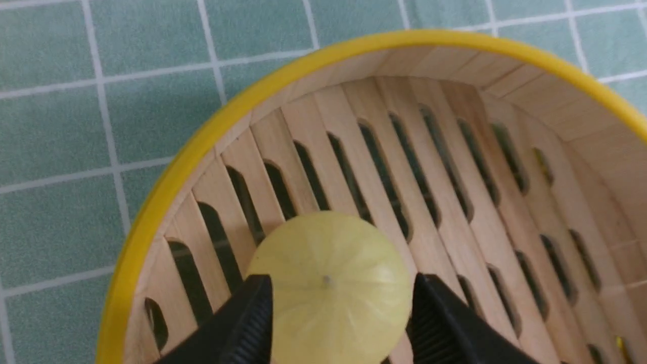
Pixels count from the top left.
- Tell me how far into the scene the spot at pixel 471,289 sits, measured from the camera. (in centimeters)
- 18.7 cm
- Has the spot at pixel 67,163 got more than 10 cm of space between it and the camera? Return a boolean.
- true
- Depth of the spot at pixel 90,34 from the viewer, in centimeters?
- 19.2 cm
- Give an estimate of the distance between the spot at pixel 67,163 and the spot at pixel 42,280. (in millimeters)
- 46 mm
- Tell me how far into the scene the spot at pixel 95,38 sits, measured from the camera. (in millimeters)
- 192 mm
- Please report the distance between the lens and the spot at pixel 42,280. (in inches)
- 6.8 in
